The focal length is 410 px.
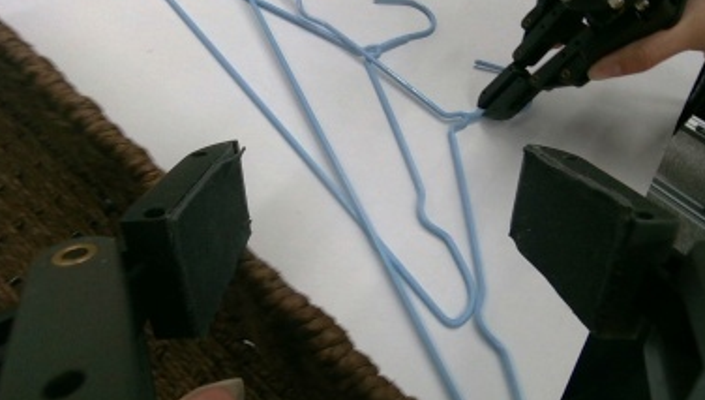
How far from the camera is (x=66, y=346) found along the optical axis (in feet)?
0.177

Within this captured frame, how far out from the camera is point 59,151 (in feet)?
0.765

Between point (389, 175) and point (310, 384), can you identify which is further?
point (389, 175)

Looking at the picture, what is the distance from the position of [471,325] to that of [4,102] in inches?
11.99

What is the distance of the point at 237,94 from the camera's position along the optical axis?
0.289 meters

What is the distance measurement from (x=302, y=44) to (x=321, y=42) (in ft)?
0.052

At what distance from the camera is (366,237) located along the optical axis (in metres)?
0.250

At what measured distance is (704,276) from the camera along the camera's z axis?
63 mm

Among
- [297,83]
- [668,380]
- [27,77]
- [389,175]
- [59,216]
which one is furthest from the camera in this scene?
[297,83]

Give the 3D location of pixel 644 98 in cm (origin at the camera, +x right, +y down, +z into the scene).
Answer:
(27.5, -9.5, 37.8)

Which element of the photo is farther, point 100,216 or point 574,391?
point 574,391

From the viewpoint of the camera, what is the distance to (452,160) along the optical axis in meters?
0.296

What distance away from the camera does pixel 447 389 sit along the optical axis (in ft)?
0.698

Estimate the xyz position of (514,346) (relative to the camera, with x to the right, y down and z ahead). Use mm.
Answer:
(94, 85, 233)

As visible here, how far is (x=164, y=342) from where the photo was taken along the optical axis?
0.194 meters

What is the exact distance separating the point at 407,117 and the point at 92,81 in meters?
0.218

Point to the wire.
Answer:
[456,123]

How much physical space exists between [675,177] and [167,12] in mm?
1517
